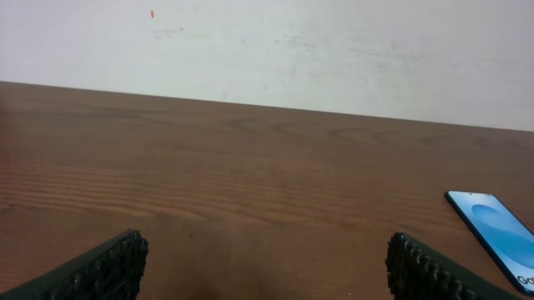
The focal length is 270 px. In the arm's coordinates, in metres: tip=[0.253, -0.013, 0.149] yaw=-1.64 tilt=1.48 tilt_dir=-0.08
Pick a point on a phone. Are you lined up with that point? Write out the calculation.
Phone: at (503, 234)
Spot straight below the gripper: below the picture
Error right in the picture ≈ 0.314 m
Error up in the picture ≈ 0.167 m
Picture right, in the arm's axes = (cos(yaw), sin(yaw)) = (cos(-1.64), sin(-1.64)) = (-0.069, -0.998)
Picture up, in the arm's axes = (-sin(yaw), cos(yaw)) = (0.998, -0.069)
Move = error right × picture right + error up × picture up = 0.314 × (-0.069, -0.998) + 0.167 × (0.998, -0.069) = (0.145, -0.325) m
Goal = tip + move = (0.253, -0.013) + (0.145, -0.325) = (0.398, -0.338) m
Distance to move = √(0.145² + (-0.325)²) = 0.356 m
Lined up (within 0.02 m)? 0.356 ≥ 0.02, so no
